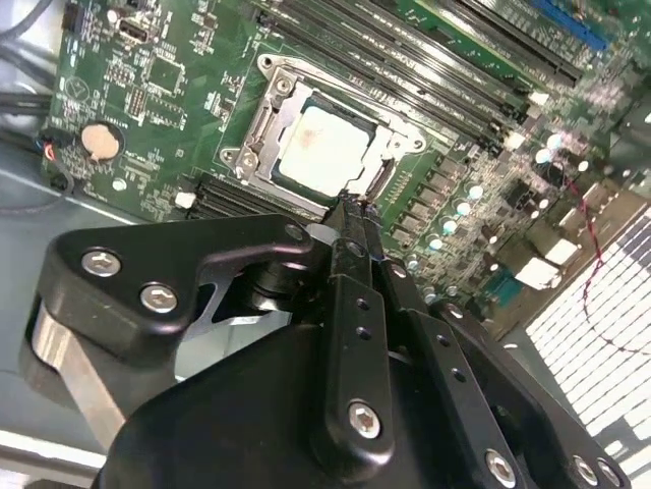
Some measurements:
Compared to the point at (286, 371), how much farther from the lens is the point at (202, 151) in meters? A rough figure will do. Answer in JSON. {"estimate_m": 0.16}
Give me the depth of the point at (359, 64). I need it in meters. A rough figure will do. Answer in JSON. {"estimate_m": 0.21}
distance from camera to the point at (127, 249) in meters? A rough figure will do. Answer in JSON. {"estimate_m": 0.08}
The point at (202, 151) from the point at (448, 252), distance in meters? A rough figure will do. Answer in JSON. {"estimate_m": 0.17}
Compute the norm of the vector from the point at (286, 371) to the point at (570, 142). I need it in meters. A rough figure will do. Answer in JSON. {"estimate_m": 0.23}
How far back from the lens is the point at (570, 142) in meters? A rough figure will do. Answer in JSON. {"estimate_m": 0.23}
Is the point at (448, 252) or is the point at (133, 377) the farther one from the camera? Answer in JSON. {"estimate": "point at (448, 252)"}
